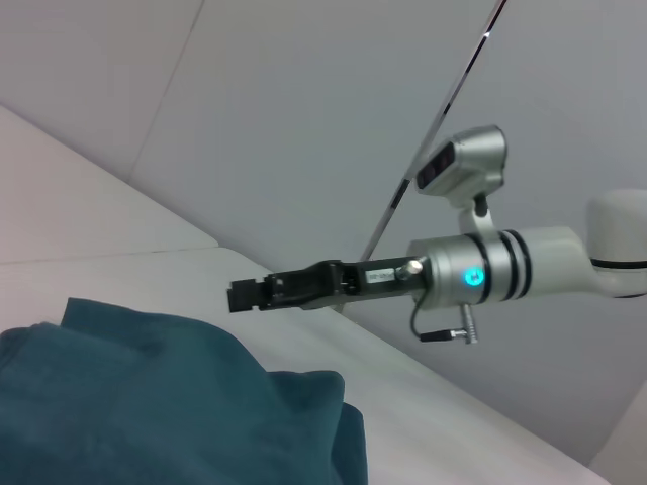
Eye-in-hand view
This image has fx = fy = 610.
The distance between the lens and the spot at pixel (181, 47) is 90.9 cm.
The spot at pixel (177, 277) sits 67.8 cm from the camera.
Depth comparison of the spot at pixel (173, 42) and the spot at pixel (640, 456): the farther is the spot at pixel (173, 42).
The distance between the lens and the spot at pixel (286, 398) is 46.3 cm.
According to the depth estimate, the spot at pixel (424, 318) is 82.8 cm from the camera.
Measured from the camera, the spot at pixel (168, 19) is 91.2 cm away.
